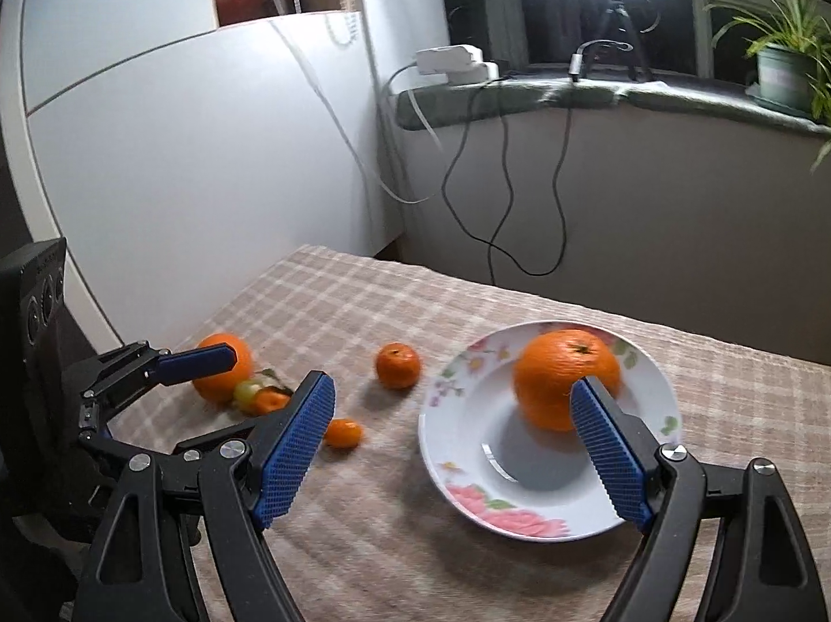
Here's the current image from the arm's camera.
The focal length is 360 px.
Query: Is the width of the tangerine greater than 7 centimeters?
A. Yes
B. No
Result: B.
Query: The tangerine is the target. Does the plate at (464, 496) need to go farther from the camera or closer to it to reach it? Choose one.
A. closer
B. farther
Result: B.
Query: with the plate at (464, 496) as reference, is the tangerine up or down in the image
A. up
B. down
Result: A.
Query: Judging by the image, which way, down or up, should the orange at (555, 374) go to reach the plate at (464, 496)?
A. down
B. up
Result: A.
